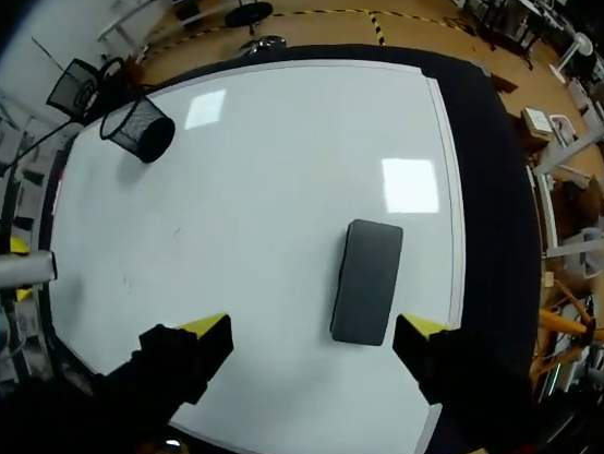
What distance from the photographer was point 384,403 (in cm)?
19.1

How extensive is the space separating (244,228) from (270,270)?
5.5cm

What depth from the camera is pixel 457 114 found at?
0.788ft

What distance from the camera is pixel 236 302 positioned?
23.7cm

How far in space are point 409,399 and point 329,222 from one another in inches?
9.03

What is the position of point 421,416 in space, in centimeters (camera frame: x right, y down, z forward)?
(14.3, 22.9, 17.8)

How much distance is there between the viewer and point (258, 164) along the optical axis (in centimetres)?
26.1

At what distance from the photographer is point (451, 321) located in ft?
0.645

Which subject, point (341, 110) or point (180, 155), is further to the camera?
point (180, 155)

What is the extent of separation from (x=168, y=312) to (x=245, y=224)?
0.159 metres

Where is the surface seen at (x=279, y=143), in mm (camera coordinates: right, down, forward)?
(-27, -100, 262)

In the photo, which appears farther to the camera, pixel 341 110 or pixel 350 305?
pixel 341 110

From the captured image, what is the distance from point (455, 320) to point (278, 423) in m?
0.242

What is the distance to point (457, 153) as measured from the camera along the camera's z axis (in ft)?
0.757

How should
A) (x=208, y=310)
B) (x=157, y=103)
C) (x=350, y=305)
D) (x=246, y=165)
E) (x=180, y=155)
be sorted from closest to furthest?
(x=350, y=305), (x=208, y=310), (x=246, y=165), (x=180, y=155), (x=157, y=103)

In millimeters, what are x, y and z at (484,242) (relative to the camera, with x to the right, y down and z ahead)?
(215, 17, 208)

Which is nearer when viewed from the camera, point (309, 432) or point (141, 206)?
point (309, 432)

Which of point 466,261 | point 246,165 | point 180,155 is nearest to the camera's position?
point 466,261

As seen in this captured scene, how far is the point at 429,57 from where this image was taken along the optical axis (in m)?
0.266

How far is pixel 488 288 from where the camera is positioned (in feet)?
0.647

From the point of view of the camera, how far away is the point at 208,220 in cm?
25.9

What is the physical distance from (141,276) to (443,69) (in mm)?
566

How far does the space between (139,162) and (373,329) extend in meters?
0.405
